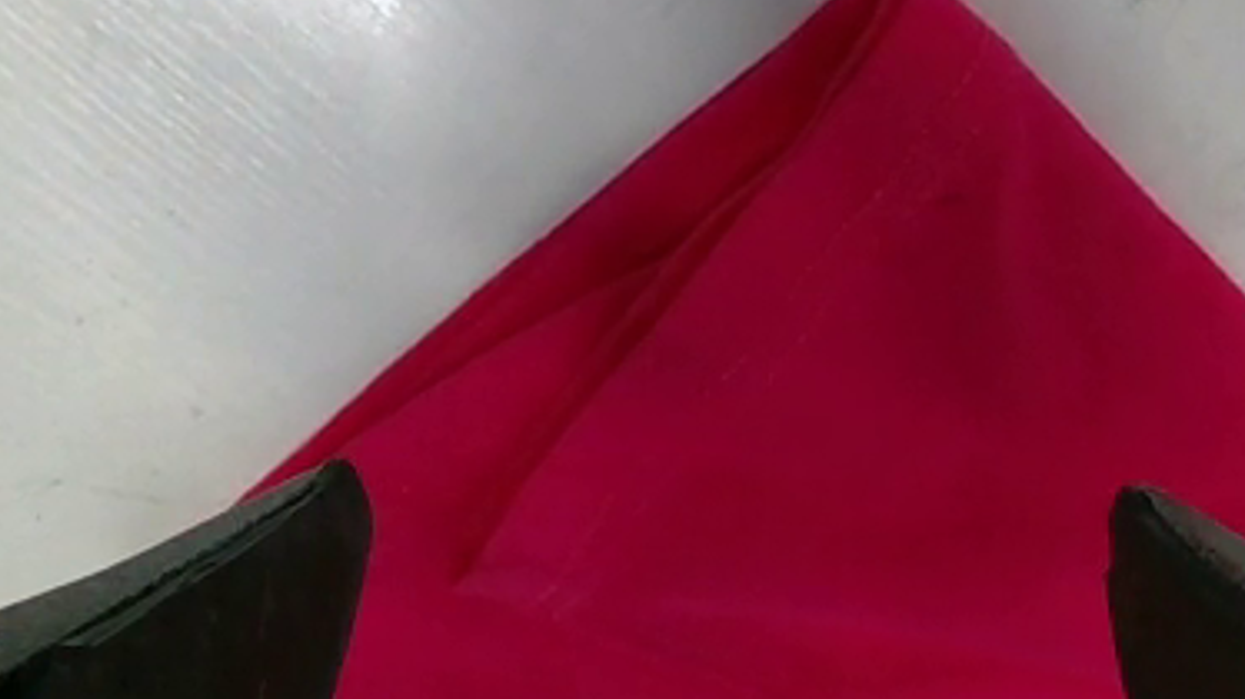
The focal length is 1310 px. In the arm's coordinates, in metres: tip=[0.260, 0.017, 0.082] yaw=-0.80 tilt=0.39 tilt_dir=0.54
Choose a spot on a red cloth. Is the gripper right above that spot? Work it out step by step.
Red cloth: pixel (734, 620)
Where the gripper would land: (711, 257)
Gap right in the picture ~ 0.003 m
Gap up in the picture ~ -0.078 m
Picture right, in the arm's axes = (cos(yaw), sin(yaw)) = (cos(-0.80), sin(-0.80)) = (0.697, -0.717)
Picture up, in the arm's axes = (-sin(yaw), cos(yaw)) = (0.717, 0.697)
Move = gap right * picture right + gap up * picture up = 0.003 * (0.697, -0.717) + (-0.078) * (0.717, 0.697) = (-0.054, -0.057) m
Goal = tip + move = (0.260, 0.017) + (-0.054, -0.057) = (0.206, -0.040) m
Distance to move = sqrt((-0.054)**2 + (-0.057)**2) = 0.079 m
Lined up (within 0.02 m)? 0.079 >= 0.02, so no
